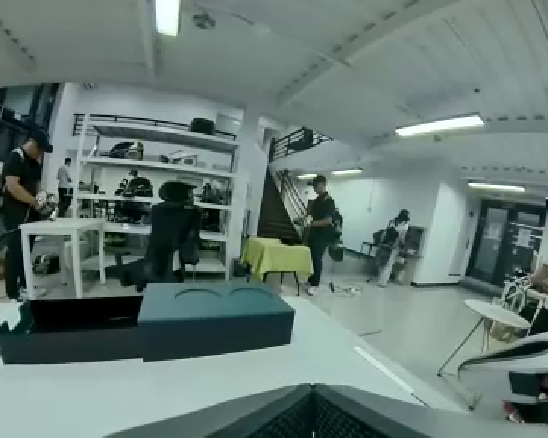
Estimate the distance from the camera to point column 135, row 240. Reply in plain English. -> Looks like 3.32m.
Estimate the distance from the camera to point column 434, row 293. Reply in plain English. -> Looks like 3.81m.
Estimate the distance from the camera to point column 231, row 122. Reply in plain English. -> Looks like 8.99m.
Estimate the distance from the camera to point column 395, row 94. Reply in plain English. -> Looks like 2.74m.
Estimate the distance from the camera to point column 192, row 287. Reply in plain English. -> Looks like 0.42m.
Estimate the distance from the camera to point column 103, row 276. Reply in plain English. -> Looks like 2.38m.
